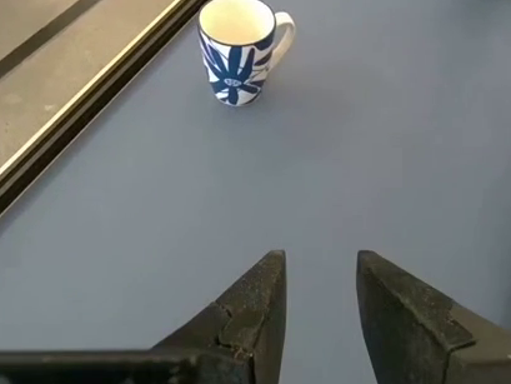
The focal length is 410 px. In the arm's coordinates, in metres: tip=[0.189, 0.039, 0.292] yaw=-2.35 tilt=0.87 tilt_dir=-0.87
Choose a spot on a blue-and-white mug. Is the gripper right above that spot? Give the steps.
Blue-and-white mug: at (248, 34)
Going straight down, the gripper lands at: (265, 378)
Offset right in the picture ≈ -0.033 m
Offset up in the picture ≈ 0.346 m
Picture right, in the arm's axes = (cos(yaw), sin(yaw)) = (cos(-2.35), sin(-2.35)) = (-0.703, -0.711)
Picture up, in the arm's axes = (-sin(yaw), cos(yaw)) = (0.711, -0.703)
Move = offset right * picture right + offset up * picture up = -0.033 * (-0.703, -0.711) + 0.346 * (0.711, -0.703) = (0.269, -0.220) m
Target = tip + move = (0.189, 0.039) + (0.269, -0.220) = (0.458, -0.181) m
Distance to move = sqrt(0.269^2 + (-0.220)^2) = 0.348 m
Lined up (within 0.02 m)? 0.348 >= 0.02, so no
